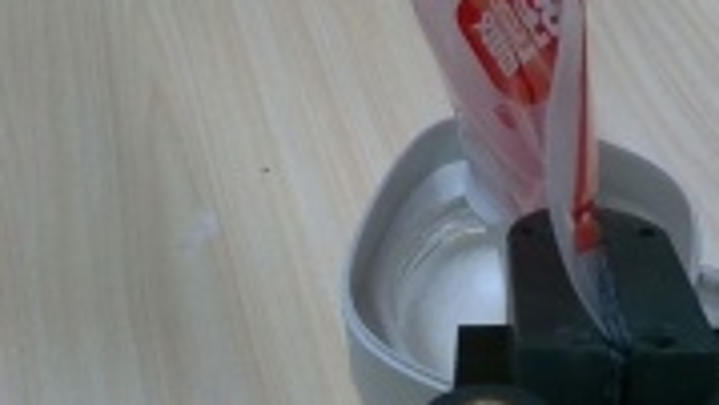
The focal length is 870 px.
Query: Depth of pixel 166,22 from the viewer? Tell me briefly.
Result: 39.1 cm.
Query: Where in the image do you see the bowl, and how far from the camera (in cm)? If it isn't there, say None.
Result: 431,274, 20.6 cm
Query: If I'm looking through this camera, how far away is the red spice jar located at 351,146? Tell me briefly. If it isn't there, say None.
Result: None
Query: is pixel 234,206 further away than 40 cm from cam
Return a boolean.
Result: false
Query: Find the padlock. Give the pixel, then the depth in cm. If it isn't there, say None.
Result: None
